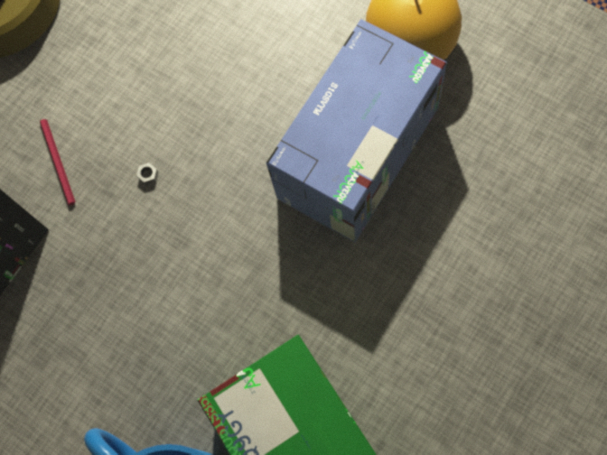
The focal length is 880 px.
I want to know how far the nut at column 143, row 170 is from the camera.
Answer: 624 millimeters
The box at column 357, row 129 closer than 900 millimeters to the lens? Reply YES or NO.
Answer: YES
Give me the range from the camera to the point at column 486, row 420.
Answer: 561 millimeters
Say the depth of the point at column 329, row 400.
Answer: 507 millimeters
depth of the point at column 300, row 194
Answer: 569 millimeters
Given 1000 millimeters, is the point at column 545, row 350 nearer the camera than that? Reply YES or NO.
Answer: YES
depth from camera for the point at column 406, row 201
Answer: 607 millimeters
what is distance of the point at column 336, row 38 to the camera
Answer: 647 millimeters
